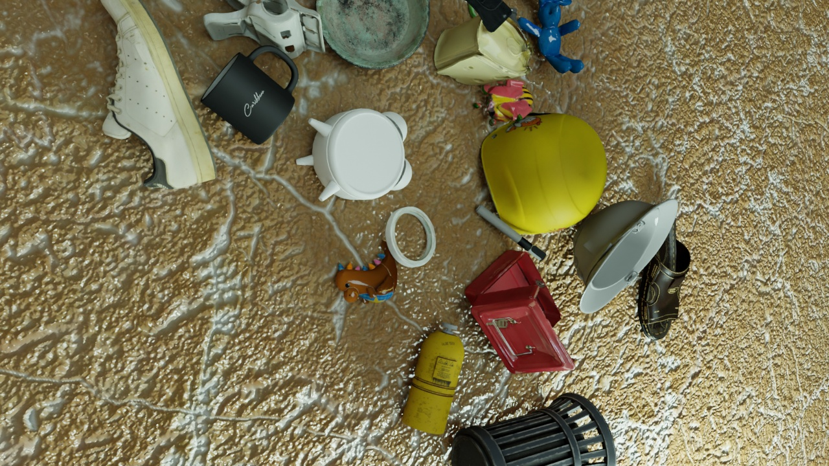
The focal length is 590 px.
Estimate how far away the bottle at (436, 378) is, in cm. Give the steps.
Opposite edges: (450, 324), (421, 431)
Physical size parallel to the image plane ~ 17.4 cm
Size in pixels = sqrt((450 - 421)**2 + (431 - 324)**2) = 111 px
Distance from the camera = focal length * physical size / size in pixels = 590 * 17.4 / 111 = 92.5 cm
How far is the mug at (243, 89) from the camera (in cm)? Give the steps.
Opposite edges: (287, 55), (231, 125)
Physical size parallel to the image plane ~ 11.3 cm
Size in pixels = sqrt((287 - 231)**2 + (125 - 55)**2) = 90 px
Distance from the camera = focal length * physical size / size in pixels = 590 * 11.3 / 90 = 74.1 cm
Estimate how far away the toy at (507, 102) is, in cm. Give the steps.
Opposite edges: (484, 107), (532, 96)
Physical size parallel to the image plane ~ 8.0 cm
Size in pixels = sqrt((532 - 484)**2 + (107 - 96)**2) = 49 px
Distance from the camera = focal length * physical size / size in pixels = 590 * 8.0 / 49 = 96.3 cm
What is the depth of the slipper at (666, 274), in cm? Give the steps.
Opposite edges: (675, 222), (649, 336)
Physical size parallel to the image plane ~ 23.5 cm
Size in pixels = sqrt((675 - 649)**2 + (336 - 222)**2) = 117 px
Distance from the camera = focal length * physical size / size in pixels = 590 * 23.5 / 117 = 118.5 cm
